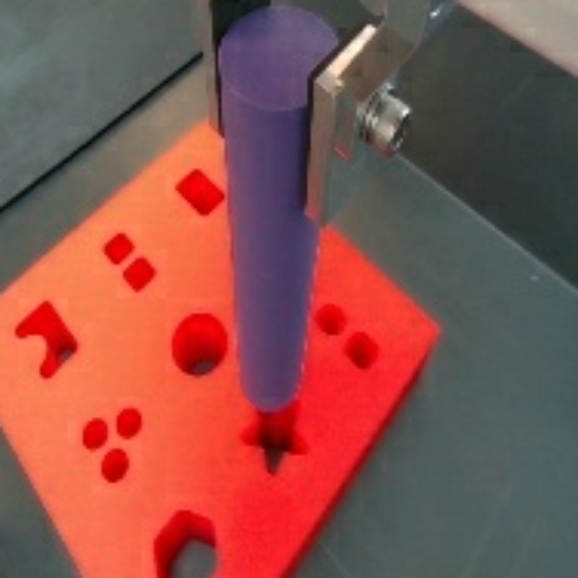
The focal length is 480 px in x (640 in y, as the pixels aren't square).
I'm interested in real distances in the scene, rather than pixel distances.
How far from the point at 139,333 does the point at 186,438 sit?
6.3 cm

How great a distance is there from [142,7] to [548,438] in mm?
458

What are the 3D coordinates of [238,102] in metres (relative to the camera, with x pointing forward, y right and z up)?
(0.116, -0.013, 0.034)

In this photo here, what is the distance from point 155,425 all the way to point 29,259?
0.629 feet

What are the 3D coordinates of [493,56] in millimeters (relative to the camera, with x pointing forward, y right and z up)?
(361, 153, 131)

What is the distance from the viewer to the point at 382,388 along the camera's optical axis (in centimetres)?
29.9

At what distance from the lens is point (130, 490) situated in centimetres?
26.3

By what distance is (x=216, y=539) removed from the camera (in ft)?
0.84

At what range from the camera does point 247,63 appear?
0.12 metres

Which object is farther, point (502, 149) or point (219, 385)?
point (502, 149)

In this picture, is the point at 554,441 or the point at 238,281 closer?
the point at 238,281

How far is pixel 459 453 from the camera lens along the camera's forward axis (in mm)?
336

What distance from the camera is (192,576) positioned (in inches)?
11.18

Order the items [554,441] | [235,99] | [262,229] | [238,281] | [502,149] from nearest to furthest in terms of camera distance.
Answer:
[235,99] < [262,229] < [238,281] < [554,441] < [502,149]

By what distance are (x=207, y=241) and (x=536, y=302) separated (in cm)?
26.0

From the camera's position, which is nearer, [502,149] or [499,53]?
[499,53]

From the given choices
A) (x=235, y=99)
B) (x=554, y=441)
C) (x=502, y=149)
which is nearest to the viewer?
(x=235, y=99)

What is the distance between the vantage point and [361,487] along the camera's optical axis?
1.059 feet

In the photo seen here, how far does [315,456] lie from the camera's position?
10.95 inches

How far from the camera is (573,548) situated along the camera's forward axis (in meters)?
0.32

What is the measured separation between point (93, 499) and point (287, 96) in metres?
0.22

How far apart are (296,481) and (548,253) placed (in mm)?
263

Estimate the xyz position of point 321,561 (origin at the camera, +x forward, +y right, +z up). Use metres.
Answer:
(0.302, 0.019, -0.124)
